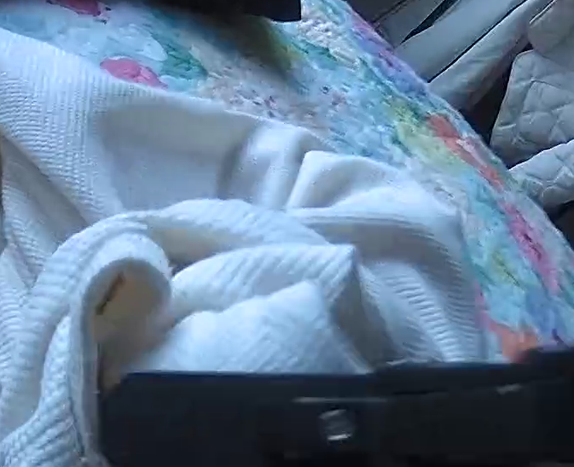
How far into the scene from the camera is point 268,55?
2.024ft

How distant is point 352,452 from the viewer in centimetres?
7.9

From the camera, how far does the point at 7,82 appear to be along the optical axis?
9.08 inches

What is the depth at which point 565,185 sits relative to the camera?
3.954 ft

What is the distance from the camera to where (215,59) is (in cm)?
51.7

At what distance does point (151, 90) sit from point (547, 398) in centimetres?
23.8

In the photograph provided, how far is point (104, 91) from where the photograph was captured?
24.6 cm

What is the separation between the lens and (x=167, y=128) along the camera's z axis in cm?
27.5

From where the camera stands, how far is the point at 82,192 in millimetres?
218

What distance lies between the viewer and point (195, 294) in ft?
0.456

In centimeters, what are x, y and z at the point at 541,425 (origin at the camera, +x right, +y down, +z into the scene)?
(2.9, 2.0, 6.5)

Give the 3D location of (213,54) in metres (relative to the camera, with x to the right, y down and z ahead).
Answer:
(-0.059, -0.152, 0.524)

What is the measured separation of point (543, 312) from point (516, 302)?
86 mm

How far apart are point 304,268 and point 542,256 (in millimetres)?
804

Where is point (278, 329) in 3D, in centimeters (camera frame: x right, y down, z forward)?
(-0.2, 1.9, 12.9)

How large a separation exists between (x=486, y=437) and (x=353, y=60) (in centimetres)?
79.4

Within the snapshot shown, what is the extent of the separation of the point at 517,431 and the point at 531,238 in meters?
0.876
